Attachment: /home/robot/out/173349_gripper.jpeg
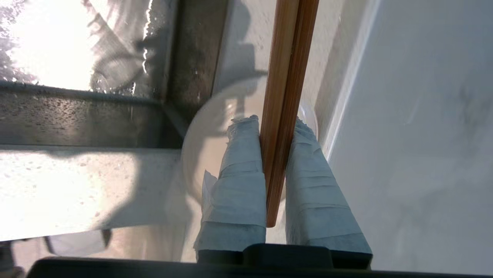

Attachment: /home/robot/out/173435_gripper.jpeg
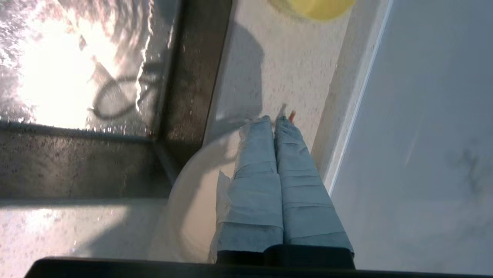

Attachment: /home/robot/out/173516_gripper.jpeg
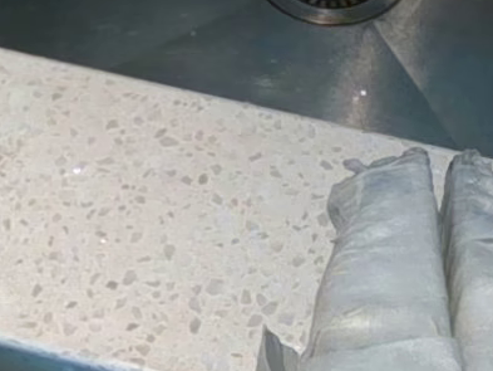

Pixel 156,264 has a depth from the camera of 25 cm.
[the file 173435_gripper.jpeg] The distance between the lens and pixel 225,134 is 29 cm.
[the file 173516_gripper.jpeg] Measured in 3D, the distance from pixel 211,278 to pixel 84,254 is 4 cm.
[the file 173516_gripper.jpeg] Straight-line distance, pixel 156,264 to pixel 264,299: 3 cm.
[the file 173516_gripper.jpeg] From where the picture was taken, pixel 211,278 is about 24 cm away.
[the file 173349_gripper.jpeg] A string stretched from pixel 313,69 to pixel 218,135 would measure 17 cm.
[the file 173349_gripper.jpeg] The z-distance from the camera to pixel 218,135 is 32 cm.
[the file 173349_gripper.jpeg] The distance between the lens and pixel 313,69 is 36 cm.
